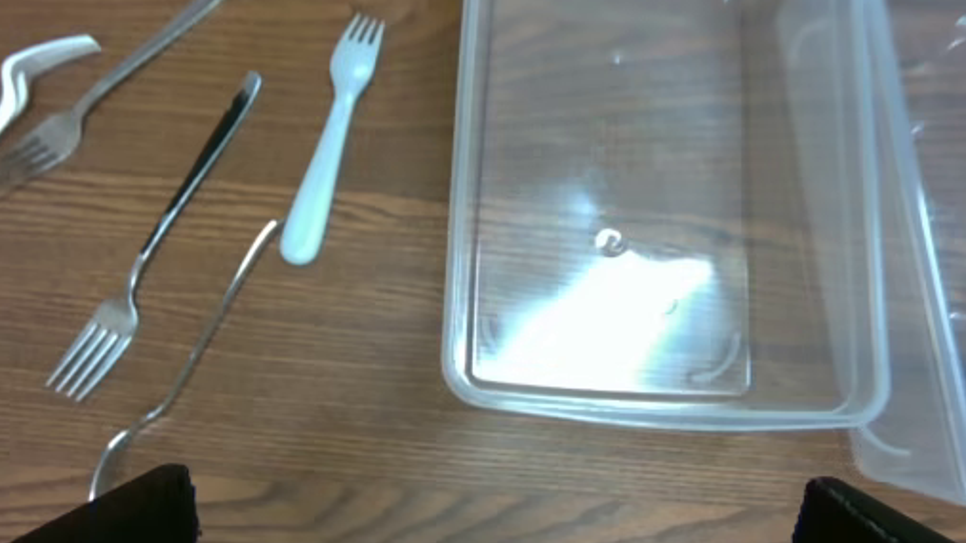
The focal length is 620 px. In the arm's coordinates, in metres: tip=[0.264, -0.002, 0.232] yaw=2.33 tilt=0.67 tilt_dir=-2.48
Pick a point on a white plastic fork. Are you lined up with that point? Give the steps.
White plastic fork: pixel (355, 56)
Going straight down, the gripper lands at: (464, 435)
Gap right in the image ≈ -0.069 m
Gap up in the image ≈ 0.219 m
Image right, in the arm's axes = (cos(yaw), sin(yaw)) = (cos(2.33), sin(2.33)) = (-0.688, 0.725)
Image up, in the arm's axes = (-sin(yaw), cos(yaw)) = (-0.725, -0.688)
Move = gap right × image right + gap up × image up = -0.069 × (-0.688, 0.725) + 0.219 × (-0.725, -0.688) = (-0.111, -0.201) m
Goal = tip + move = (0.264, -0.002) + (-0.111, -0.201) = (0.153, -0.203) m
Distance to move = √((-0.111)² + (-0.201)²) = 0.230 m
Lined up (within 0.02 m)? 0.230 ≥ 0.02, so no
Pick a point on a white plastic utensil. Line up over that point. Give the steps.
White plastic utensil: pixel (46, 56)
Going straight down, the gripper lands at: (464, 435)
Gap right in the image ≈ -0.247 m
Gap up in the image ≈ 0.212 m
Image right, in the arm's axes = (cos(yaw), sin(yaw)) = (cos(2.33), sin(2.33)) = (-0.688, 0.725)
Image up, in the arm's axes = (-sin(yaw), cos(yaw)) = (-0.725, -0.688)
Move = gap right × image right + gap up × image up = -0.247 × (-0.688, 0.725) + 0.212 × (-0.725, -0.688) = (0.016, -0.325) m
Goal = tip + move = (0.264, -0.002) + (0.016, -0.325) = (0.280, -0.327) m
Distance to move = √(0.016² + (-0.325)²) = 0.325 m
Already lined up (within 0.02 m)? 0.325 ≥ 0.02, so no
